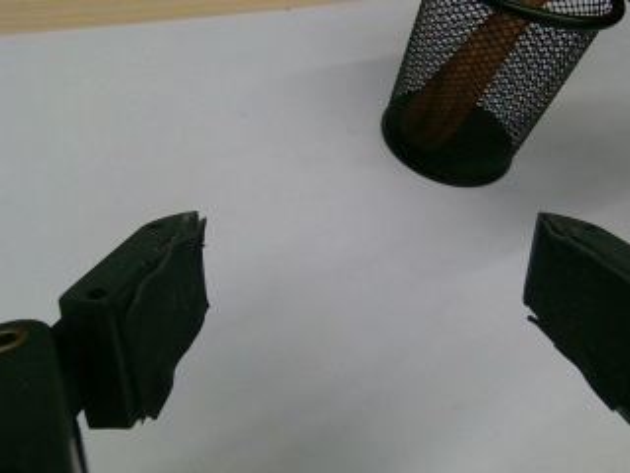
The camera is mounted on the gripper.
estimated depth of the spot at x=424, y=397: 16.5 centimeters
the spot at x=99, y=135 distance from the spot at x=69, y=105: 2.9 centimeters
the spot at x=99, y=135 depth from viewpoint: 22.7 centimeters
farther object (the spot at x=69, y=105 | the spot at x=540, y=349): The spot at x=69, y=105
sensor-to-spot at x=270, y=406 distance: 15.6 centimeters
